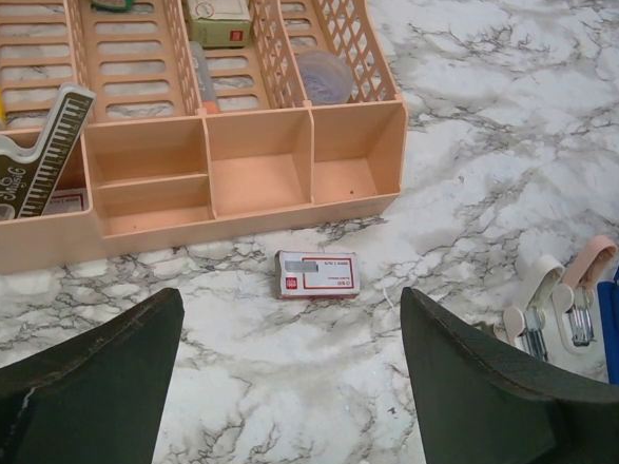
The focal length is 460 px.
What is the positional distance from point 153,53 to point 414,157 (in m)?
0.275

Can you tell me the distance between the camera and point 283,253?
0.377 metres

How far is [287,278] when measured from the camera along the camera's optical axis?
37.1cm

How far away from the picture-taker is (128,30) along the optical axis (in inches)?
17.38

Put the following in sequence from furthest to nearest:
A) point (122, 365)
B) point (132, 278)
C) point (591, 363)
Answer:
1. point (591, 363)
2. point (132, 278)
3. point (122, 365)

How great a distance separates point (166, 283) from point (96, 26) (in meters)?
0.261

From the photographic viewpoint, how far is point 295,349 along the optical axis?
1.205ft

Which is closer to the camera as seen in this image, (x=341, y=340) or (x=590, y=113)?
(x=341, y=340)

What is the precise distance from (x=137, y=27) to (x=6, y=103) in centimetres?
14.0

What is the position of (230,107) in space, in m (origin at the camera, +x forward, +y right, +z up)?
(0.435, -0.075, 0.118)

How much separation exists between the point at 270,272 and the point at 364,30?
0.737ft

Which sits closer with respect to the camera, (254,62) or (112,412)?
(112,412)

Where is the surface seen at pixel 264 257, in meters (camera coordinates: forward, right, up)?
(0.390, -0.039, -0.022)

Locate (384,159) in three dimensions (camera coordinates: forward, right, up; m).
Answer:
(0.416, 0.068, 0.065)

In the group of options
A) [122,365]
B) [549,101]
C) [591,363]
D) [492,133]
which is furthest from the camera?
[549,101]

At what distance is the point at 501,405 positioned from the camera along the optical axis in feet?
0.235

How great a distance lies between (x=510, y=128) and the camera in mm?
518

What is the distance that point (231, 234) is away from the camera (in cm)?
38.1

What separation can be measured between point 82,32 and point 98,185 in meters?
0.201

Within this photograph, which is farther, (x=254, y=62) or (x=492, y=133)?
(x=492, y=133)

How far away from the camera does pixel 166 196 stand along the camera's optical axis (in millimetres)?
350

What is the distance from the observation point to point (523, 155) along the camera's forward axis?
506mm

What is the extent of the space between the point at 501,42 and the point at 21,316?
58.9 cm
